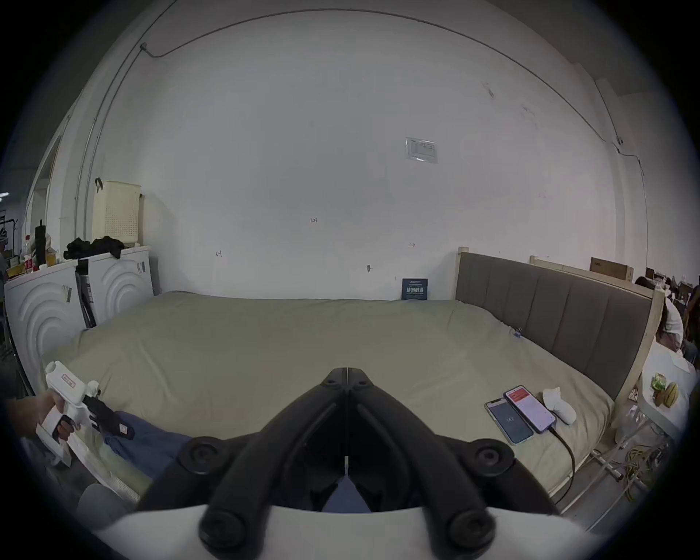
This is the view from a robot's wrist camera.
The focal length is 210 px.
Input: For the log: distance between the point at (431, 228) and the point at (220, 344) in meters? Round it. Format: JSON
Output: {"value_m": 1.27}
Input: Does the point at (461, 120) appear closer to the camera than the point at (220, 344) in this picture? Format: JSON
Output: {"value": false}
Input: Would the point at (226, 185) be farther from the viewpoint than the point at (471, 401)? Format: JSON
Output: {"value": true}
